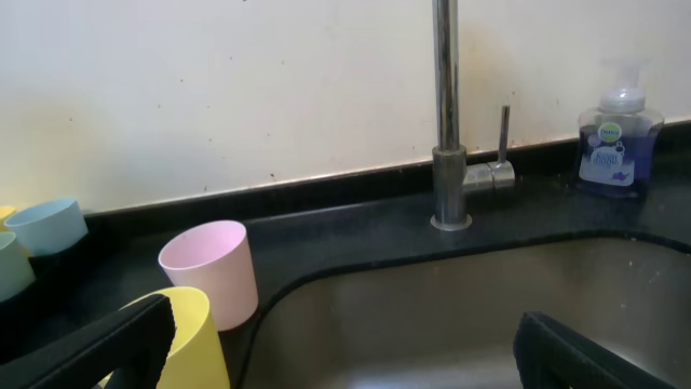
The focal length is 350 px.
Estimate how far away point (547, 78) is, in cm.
45.5
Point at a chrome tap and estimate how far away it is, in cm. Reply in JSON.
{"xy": [459, 178], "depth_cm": 39.2}
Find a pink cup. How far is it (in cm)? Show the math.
Position in the image: (207, 242)
Endpoints: (190, 229), (250, 315)
Apparent size = √((250 − 190)² + (315 − 229)²) = 105 px
Actual size ≈ 10.1 cm
Depth = focal length × actual size ÷ apparent size = 350 × 10.1 ÷ 105 = 33.7 cm
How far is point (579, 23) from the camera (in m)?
0.430
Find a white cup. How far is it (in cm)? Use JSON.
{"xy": [17, 277], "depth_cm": 38.9}
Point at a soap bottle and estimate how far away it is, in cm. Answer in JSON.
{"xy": [620, 125], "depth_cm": 39.4}
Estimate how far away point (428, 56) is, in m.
0.441
